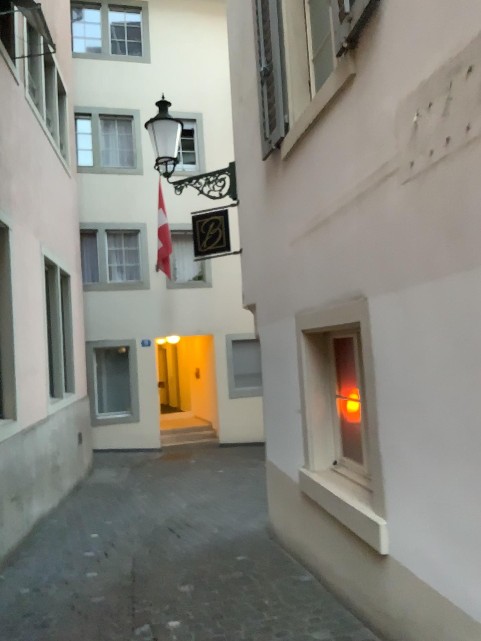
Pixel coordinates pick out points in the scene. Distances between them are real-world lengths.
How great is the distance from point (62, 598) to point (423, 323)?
3.32m

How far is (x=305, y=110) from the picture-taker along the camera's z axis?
378 centimetres

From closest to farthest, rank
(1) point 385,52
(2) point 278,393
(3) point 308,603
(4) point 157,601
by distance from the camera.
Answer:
(1) point 385,52 → (3) point 308,603 → (4) point 157,601 → (2) point 278,393

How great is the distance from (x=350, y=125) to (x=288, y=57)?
1.48m

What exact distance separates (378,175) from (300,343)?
185 cm

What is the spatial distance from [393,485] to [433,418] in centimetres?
57

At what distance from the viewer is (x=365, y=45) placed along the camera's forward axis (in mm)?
2822

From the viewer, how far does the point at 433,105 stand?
7.17ft

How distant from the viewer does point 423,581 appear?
2436mm

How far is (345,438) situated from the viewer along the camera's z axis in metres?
3.83

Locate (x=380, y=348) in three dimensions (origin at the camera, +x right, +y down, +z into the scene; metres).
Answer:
(0.73, 0.18, 2.79)

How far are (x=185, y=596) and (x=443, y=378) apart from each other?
8.68ft

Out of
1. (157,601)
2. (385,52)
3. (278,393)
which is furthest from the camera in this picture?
(278,393)

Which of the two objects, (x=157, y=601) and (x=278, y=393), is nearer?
(x=157, y=601)

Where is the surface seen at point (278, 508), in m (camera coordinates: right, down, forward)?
(0.35, 1.74, 4.83)

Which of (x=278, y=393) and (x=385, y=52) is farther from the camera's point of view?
(x=278, y=393)

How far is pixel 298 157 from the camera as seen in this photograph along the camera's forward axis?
4.02 meters

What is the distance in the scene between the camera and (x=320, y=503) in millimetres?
3643

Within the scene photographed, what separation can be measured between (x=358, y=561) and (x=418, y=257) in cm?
184

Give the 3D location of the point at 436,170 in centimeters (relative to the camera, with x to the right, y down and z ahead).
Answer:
(80, -58, 220)

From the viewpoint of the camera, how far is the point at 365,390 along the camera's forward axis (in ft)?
9.84

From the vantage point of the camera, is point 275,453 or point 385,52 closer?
point 385,52

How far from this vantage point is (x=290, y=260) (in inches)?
166
